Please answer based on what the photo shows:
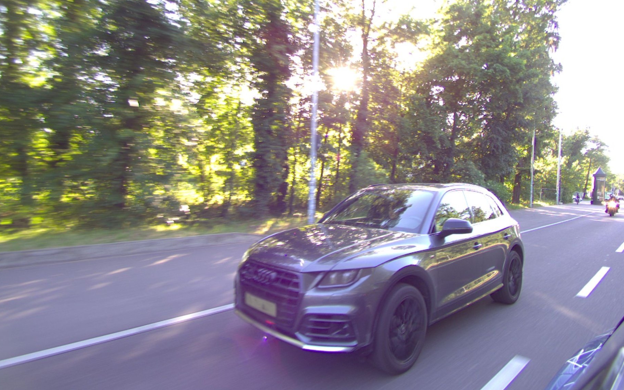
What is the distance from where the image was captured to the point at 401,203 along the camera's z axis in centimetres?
498

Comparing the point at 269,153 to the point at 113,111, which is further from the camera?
the point at 269,153

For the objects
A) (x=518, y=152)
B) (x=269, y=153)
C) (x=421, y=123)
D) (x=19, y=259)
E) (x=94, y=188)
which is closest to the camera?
(x=19, y=259)

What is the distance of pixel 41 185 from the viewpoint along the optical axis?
8220mm

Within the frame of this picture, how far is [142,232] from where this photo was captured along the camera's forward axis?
29.6 ft

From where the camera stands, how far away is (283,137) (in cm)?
1374

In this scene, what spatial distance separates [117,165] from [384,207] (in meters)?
7.92

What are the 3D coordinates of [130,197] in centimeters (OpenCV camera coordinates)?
(-492, 7, 910)

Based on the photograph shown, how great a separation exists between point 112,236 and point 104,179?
2.20 meters

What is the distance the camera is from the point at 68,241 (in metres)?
7.61

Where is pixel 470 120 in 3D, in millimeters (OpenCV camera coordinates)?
(12941, -5857, 27971)

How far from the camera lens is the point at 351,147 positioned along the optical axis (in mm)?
16015

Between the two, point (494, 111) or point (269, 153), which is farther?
point (494, 111)

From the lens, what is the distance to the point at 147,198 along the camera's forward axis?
9009 millimetres

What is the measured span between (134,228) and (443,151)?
73.7 ft

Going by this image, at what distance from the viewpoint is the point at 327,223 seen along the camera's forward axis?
13.9ft

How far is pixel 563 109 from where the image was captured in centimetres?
4152

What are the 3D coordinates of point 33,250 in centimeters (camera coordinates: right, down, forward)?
(-566, 109, 679)

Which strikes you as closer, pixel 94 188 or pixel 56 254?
pixel 56 254

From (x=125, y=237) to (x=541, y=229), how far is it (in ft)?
49.8

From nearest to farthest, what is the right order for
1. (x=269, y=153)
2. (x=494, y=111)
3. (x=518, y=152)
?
(x=269, y=153)
(x=494, y=111)
(x=518, y=152)

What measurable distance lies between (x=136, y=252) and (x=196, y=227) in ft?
12.4

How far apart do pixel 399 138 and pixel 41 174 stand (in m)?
20.9
